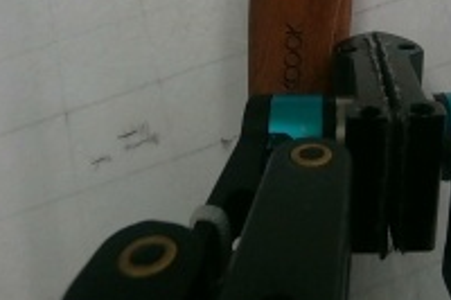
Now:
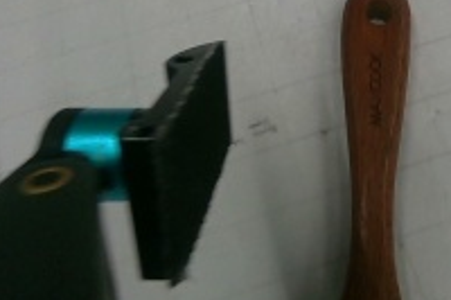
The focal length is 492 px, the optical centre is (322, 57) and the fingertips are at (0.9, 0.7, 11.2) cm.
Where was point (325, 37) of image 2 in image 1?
[234, 1]
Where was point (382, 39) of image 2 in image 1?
[305, 1]
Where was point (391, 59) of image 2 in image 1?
[317, 32]
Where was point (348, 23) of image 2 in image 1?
out of view
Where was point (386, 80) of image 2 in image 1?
[309, 63]
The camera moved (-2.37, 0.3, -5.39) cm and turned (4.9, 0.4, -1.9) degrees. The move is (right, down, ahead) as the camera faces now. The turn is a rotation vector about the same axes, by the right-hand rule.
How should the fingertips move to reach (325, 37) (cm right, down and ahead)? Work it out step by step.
Match in image 1: (234, 1)
Lens distortion: small
Without the rotation = (234, 1) rotated by (-4.9, -0.4, 1.9) degrees = (232, 40)
Shift in x = 232 − 325 = -93 px
Pixels from centre = 232 − 322 = -90 px
Depth = (focal length × move right − pixels from centre × move ahead) ÷ shift = (492 × (-2.37) − (-90) × (-5.39)) ÷ (-93) = (-1166.04 − 485.1) ÷ (-93) = -1651.14 ÷ (-93) = 17.8 cm
Right of the camera = (x − centre x) × depth ÷ focal length = (325 − 322) × 17.8 ÷ 492 = 0.1 cm
Down from the camera = (y − centre y) × depth ÷ focal length = (37 − 57) × 17.8 ÷ 492 = -0.7 cm
From the fingertips = (right, down, depth) − fingertips = (0.1, -0.7, 17.8) − (0.9, 0.7, 11.2) = (-0.8, -1.4, 6.6) cm
Between the fingers? no
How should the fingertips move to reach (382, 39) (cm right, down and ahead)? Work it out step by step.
Match in image 1: (305, 1)
Lens distortion: small
Without the rotation = (305, 1) rotated by (-4.9, -0.4, 1.9) degrees = (303, 43)
Shift in x = 303 − 382 = -79 px
Pixels from centre = 303 − 322 = -19 px
Depth = (focal length × move right − pixels from centre × move ahead) ÷ shift = (492 × (-2.37) − (-19) × (-5.39)) ÷ (-79) = (-1166.04 − 102.41) ÷ (-79) = -1268.45 ÷ (-79) = 16.1 cm
Right of the camera = (x − centre x) × depth ÷ focal length = (382 − 322) × 16.1 ÷ 492 = 2.0 cm
Down from the camera = (y − centre y) × depth ÷ focal length = (39 − 57) × 16.1 ÷ 492 = -0.6 cm
From the fingertips = (right, down, depth) − fingertips = (2.0, -0.6, 16.1) − (0.9, 0.7, 11.2) = (1.1, -1.3, 4.9) cm
Between the fingers? no
